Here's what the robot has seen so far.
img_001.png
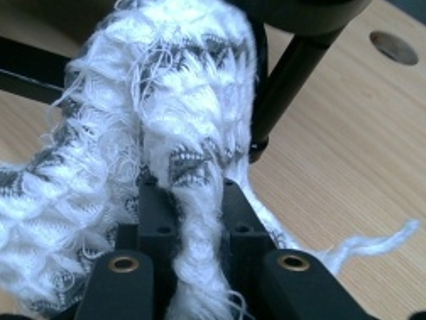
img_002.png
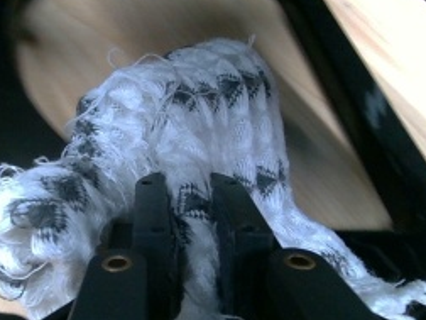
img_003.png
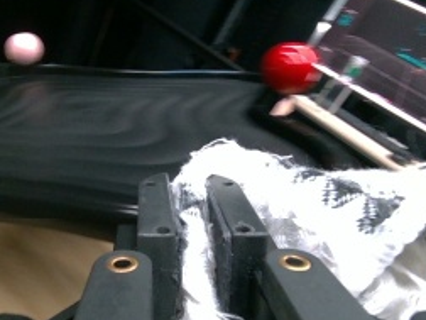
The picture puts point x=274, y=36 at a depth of 195.9 centimetres.
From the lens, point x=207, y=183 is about 10.7 centimetres away.
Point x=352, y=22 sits 153.0 centimetres from the camera.
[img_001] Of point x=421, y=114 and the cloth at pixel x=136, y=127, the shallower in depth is the cloth at pixel x=136, y=127.
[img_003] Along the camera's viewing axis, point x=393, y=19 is 147.5 centimetres out.
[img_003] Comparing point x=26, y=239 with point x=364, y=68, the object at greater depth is point x=364, y=68.
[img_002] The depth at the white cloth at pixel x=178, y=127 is 10.1 centimetres.
